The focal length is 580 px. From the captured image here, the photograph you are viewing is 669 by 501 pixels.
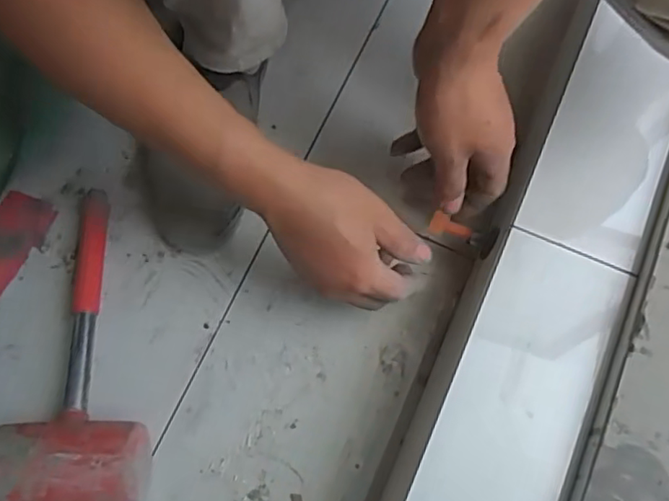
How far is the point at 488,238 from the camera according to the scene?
0.537 m

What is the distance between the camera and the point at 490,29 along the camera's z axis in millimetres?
410

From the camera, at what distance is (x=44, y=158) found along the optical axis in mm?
559

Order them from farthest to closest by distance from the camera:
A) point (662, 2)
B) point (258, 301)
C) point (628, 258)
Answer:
point (628, 258)
point (258, 301)
point (662, 2)

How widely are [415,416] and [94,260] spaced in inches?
12.70

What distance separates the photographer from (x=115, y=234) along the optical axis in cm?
55.3

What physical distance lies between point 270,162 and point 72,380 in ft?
0.821

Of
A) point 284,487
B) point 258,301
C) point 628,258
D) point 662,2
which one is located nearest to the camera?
point 662,2

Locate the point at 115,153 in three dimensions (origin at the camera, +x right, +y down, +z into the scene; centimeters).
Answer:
(-22.6, -9.9, 58.0)

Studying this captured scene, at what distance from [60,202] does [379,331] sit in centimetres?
33.9

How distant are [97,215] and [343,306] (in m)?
0.247

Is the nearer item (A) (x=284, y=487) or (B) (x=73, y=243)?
(A) (x=284, y=487)

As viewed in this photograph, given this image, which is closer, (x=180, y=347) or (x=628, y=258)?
(x=180, y=347)

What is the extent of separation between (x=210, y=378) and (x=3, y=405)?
0.609ft

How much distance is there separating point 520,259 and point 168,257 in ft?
1.031

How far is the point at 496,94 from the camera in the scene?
444 millimetres

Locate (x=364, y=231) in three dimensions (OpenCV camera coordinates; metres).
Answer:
(0.020, -0.013, 0.433)

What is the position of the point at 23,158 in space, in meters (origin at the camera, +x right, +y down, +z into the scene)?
(-0.307, -0.091, 0.548)

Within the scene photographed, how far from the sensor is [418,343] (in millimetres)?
541

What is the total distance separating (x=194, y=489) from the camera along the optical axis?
1.557ft

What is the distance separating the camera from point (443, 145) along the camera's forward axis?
1.476 feet

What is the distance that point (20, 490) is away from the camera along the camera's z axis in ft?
1.307

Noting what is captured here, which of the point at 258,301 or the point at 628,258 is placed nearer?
the point at 258,301
